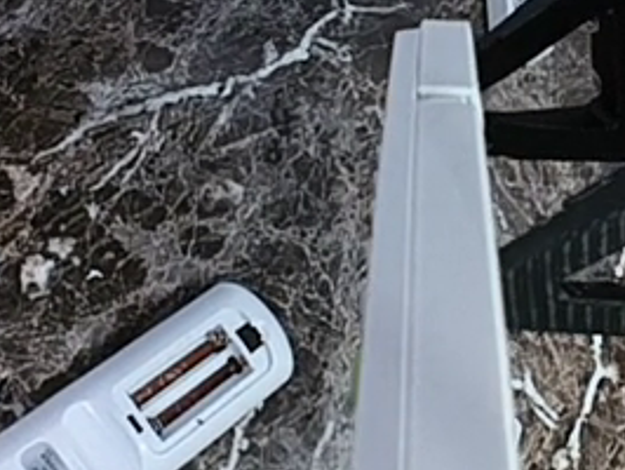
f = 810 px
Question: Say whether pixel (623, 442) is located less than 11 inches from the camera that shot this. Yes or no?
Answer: no

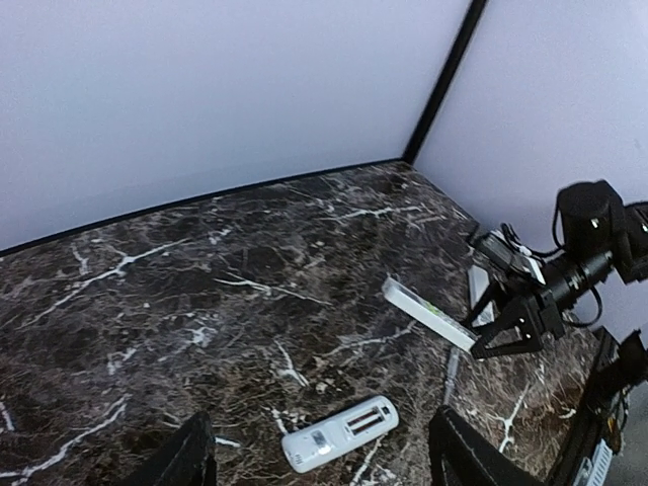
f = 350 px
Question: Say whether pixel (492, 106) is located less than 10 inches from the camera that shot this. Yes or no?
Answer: no

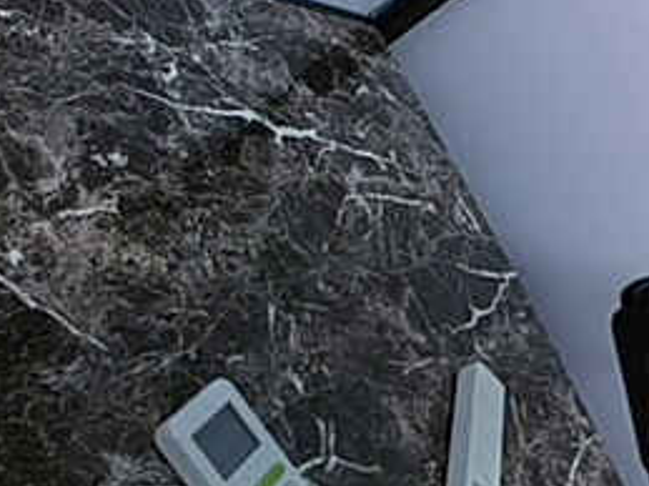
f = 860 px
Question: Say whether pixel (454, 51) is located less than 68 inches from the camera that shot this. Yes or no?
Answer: yes

